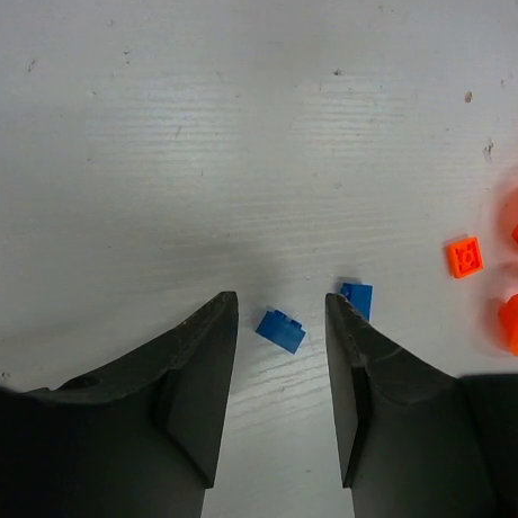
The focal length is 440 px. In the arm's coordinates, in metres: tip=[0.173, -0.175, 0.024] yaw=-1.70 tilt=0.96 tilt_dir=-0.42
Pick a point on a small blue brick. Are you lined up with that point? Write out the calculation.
Small blue brick: at (280, 329)
Going straight down, the gripper lands at: (265, 296)
Error right in the picture: about 0.005 m
Error up in the picture: about -0.013 m
Picture right, in the arm's axes = (cos(yaw), sin(yaw)) = (cos(-1.70), sin(-1.70)) = (-0.129, -0.992)
Picture up, in the arm's axes = (-sin(yaw), cos(yaw)) = (0.992, -0.129)
Move = error right * picture right + error up * picture up = 0.005 * (-0.129, -0.992) + (-0.013) * (0.992, -0.129) = (-0.014, -0.003) m
Target = tip + move = (0.173, -0.175) + (-0.014, -0.003) = (0.159, -0.178) m
Length of the move = sqrt((-0.014)^2 + (-0.003)^2) = 0.014 m
Lined up (within 0.02 m)? 0.014 < 0.02, so yes
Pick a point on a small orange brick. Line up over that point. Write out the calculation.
Small orange brick: at (463, 253)
Going straight down, the gripper lands at: (265, 296)
Error right in the picture: about 0.095 m
Error up in the picture: about 0.016 m
Picture right, in the arm's axes = (cos(yaw), sin(yaw)) = (cos(-1.70), sin(-1.70)) = (-0.129, -0.992)
Picture up, in the arm's axes = (-sin(yaw), cos(yaw)) = (0.992, -0.129)
Move = error right * picture right + error up * picture up = 0.095 * (-0.129, -0.992) + 0.016 * (0.992, -0.129) = (0.004, -0.096) m
Target = tip + move = (0.173, -0.175) + (0.004, -0.096) = (0.177, -0.271) m
Length of the move = sqrt(0.004^2 + (-0.096)^2) = 0.096 m
Already lined up (within 0.02 m)? 0.096 >= 0.02, so no
